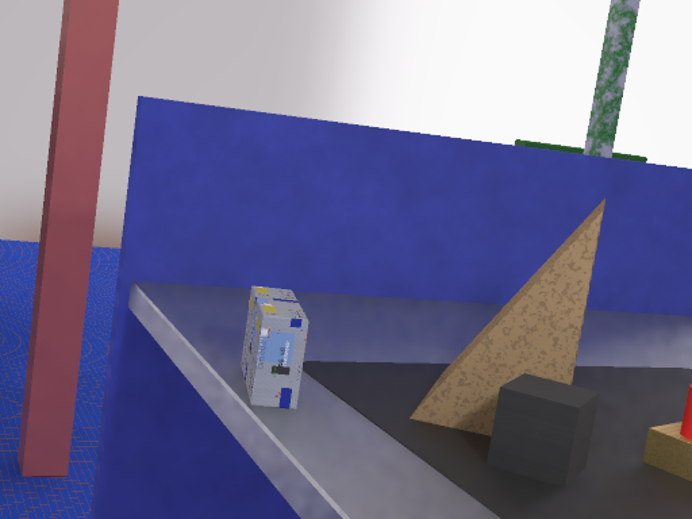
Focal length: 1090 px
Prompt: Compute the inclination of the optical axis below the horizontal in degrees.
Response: 9

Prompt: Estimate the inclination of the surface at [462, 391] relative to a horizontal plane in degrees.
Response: 90

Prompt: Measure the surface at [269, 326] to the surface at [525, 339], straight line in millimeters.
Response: 174

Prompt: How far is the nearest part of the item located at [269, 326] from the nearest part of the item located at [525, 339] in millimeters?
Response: 81

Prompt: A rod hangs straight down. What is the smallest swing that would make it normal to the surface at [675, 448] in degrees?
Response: 90

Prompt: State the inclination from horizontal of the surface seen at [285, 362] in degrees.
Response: 90

